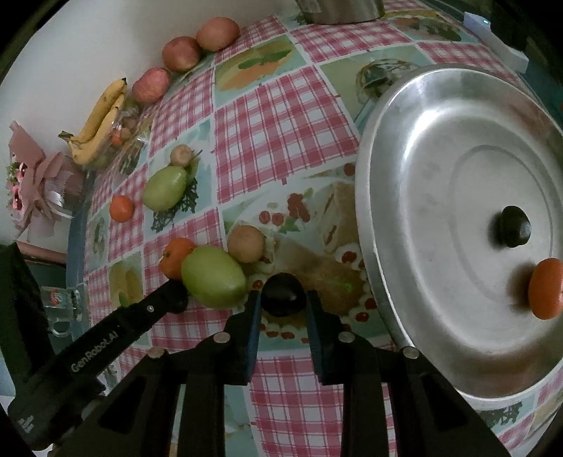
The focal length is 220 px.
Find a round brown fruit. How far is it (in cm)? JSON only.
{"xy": [246, 243], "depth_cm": 13.6}
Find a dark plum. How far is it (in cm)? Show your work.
Pixel: (283, 292)
Opposite edges: (276, 274), (288, 316)
Apparent size = √((288 - 276)² + (316 - 274)²) = 44 px
True size ≈ 2.6 cm
Distance from the camera = focal length × true size / apparent size = 220 × 2.6 / 44 = 13.0 cm
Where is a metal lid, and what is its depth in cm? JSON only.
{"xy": [440, 141], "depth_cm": 10.8}
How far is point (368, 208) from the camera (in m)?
0.096
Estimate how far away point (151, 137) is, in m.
0.259
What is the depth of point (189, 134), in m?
0.216
